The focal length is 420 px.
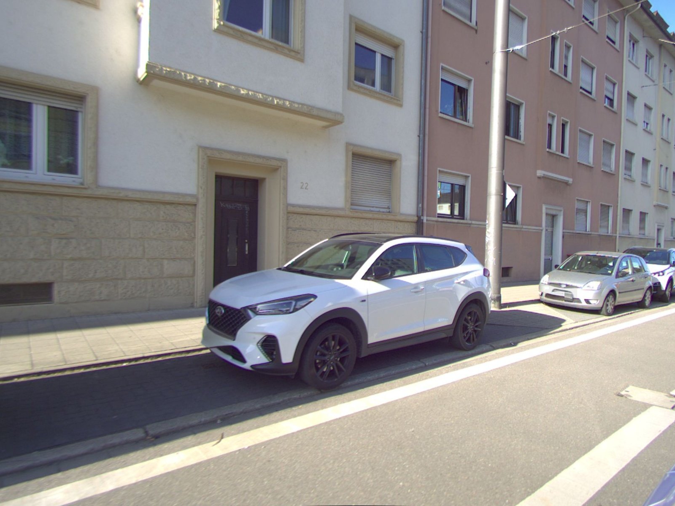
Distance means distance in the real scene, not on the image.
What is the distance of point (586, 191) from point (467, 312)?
52.4 feet

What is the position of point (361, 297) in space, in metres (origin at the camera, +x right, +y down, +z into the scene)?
(0.28, 0.47, 4.69)

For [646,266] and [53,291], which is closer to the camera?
[53,291]

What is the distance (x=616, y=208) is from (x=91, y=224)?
23471mm

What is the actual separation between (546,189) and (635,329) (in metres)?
10.1

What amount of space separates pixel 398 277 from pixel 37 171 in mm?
6027

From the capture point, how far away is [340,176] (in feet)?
34.0

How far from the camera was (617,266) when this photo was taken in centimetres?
1001

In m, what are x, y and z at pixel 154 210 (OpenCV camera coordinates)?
(-3.33, -0.75, 7.82)

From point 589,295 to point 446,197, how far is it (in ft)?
17.8

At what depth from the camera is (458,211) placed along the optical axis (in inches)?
547

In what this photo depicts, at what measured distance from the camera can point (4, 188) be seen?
6.56 m

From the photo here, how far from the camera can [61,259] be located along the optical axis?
7.05 meters

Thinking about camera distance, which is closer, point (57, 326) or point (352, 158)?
point (57, 326)

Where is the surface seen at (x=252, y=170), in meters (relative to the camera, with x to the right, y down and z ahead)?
(-1.81, -1.70, 9.09)

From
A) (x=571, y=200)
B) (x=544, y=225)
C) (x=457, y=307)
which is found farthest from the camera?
(x=571, y=200)

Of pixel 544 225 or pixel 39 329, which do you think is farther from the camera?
pixel 544 225

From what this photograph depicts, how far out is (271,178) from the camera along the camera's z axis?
30.8 ft

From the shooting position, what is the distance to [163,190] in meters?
7.88

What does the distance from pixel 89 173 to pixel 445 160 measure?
944 cm

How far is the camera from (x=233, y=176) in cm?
932

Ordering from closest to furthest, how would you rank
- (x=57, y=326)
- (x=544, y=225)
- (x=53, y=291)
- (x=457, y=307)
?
(x=457, y=307) → (x=57, y=326) → (x=53, y=291) → (x=544, y=225)

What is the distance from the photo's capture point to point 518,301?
1038cm
